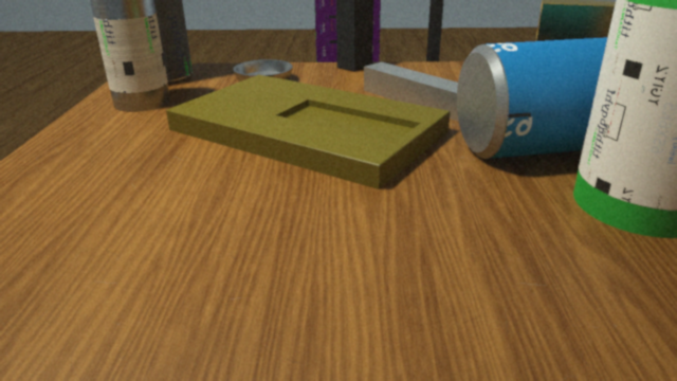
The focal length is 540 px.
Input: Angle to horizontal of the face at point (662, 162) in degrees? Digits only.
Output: 90
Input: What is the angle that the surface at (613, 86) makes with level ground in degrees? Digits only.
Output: 90
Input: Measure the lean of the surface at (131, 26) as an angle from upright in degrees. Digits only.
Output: 0
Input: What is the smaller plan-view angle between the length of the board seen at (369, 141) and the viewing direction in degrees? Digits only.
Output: 57
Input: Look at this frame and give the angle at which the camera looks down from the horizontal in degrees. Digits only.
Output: 29
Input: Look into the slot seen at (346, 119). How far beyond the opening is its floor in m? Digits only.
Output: 0.005
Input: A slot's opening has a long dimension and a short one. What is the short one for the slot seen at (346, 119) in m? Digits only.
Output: 0.037
